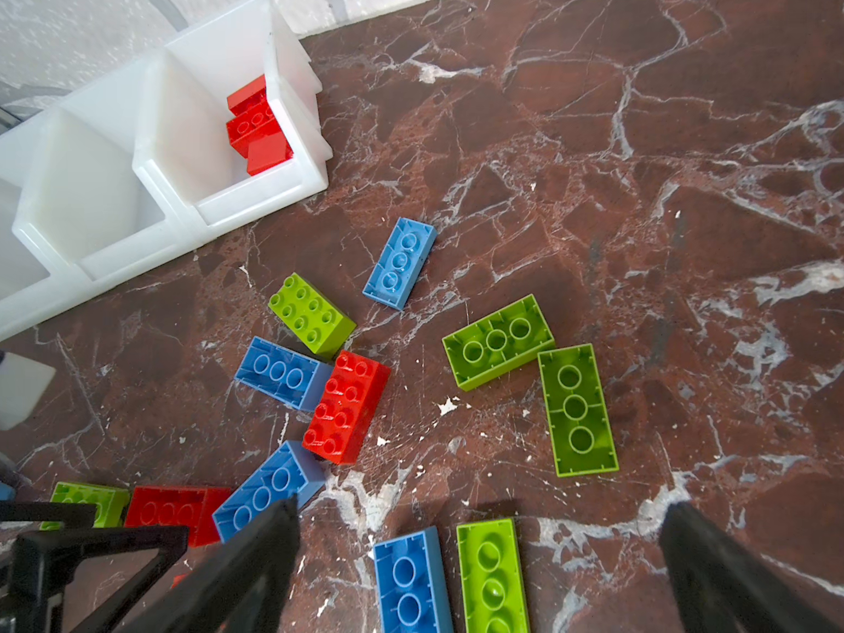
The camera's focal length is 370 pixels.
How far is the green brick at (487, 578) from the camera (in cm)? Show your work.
Physical span: about 3.3 cm
Edges: (461, 582), (521, 575)
Apparent span = sqrt((521 - 461)^2 + (582 - 575)^2) = 60 px
Distance = focal length * physical span / apparent span = 370 * 3.3 / 60 = 20.4 cm
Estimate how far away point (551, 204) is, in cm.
27.6
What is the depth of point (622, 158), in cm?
27.4
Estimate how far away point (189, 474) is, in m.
0.279
